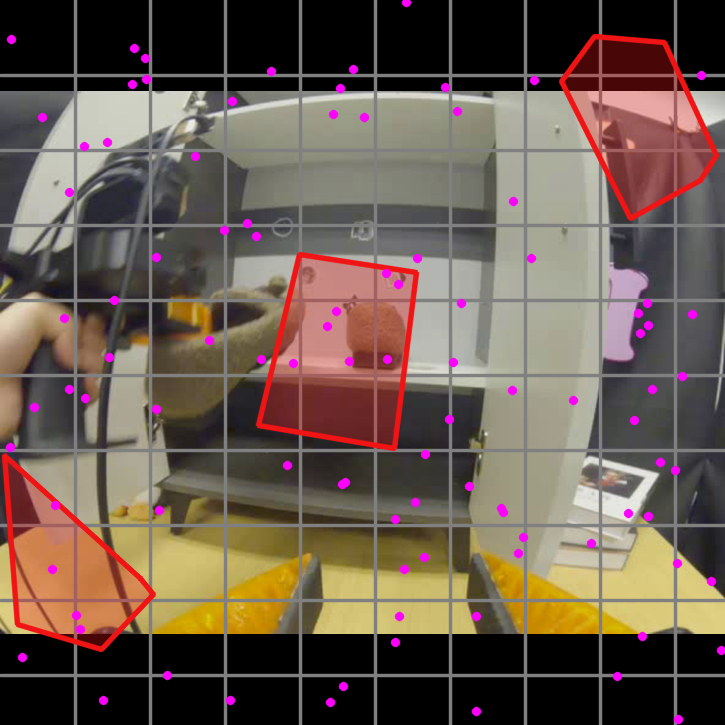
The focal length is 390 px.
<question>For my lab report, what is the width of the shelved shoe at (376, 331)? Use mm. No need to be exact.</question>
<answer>71</answer>
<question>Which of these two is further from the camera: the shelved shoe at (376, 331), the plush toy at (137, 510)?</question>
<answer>plush toy</answer>
